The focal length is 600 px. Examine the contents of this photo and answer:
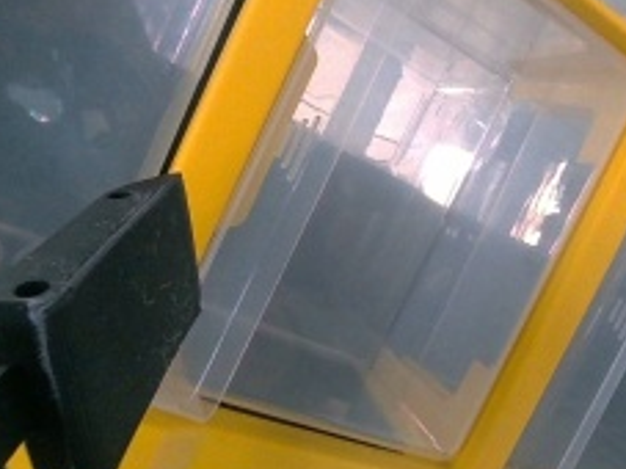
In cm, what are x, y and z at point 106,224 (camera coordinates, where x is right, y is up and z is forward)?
(-2.7, 0.1, 8.4)

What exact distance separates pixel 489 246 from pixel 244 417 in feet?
0.230

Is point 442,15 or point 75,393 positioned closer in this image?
point 75,393

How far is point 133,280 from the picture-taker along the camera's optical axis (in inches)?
3.31

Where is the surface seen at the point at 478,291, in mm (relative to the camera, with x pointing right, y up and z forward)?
(41, -14, 144)

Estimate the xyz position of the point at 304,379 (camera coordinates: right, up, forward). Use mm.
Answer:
(-1, -34, 139)

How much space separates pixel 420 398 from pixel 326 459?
28 millimetres

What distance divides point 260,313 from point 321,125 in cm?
4.0

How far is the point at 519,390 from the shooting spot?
14.7 cm

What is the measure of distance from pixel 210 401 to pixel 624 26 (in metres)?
0.126

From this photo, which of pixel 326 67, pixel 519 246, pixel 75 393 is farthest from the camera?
pixel 519 246

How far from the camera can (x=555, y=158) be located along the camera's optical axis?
0.142m

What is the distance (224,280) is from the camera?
0.121 m

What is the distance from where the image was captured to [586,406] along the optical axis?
0.150m

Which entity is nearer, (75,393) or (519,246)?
(75,393)

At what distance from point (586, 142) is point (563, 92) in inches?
0.53

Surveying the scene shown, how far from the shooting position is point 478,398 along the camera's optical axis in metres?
0.148

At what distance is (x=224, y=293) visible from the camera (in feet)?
0.397

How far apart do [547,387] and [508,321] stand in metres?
0.022

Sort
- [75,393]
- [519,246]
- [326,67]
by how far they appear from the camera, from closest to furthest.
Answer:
[75,393] < [326,67] < [519,246]

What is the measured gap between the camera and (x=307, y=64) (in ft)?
0.390

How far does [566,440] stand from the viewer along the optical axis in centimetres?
15.1
